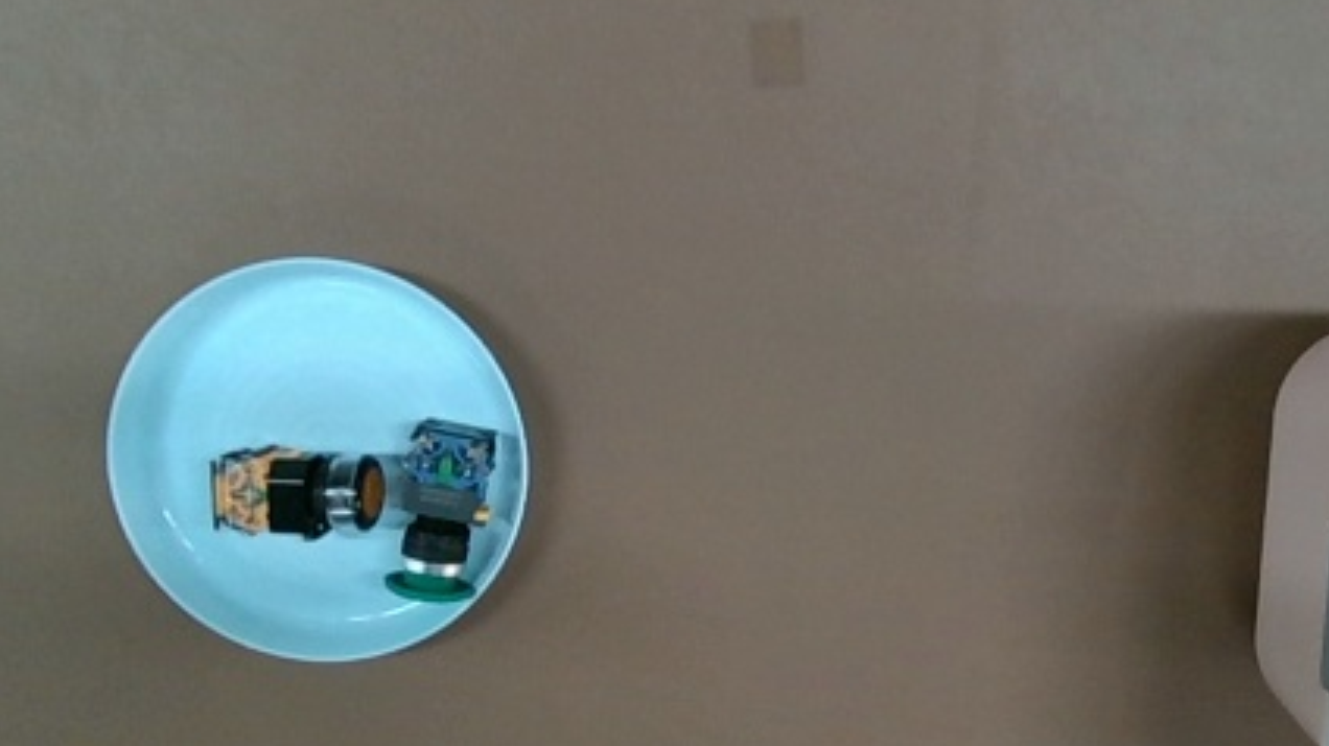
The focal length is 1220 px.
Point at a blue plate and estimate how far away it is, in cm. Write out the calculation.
Position in the image: (318, 355)
Edges: (108, 459), (528, 459)
Span in the image = 528 - 108 = 420 px
True span ≈ 18.4 cm
Distance = focal length * true span / span in the image = 1220 * 18.4 / 420 = 53.4 cm
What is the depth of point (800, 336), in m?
0.559
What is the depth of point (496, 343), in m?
0.552
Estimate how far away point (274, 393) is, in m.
0.548
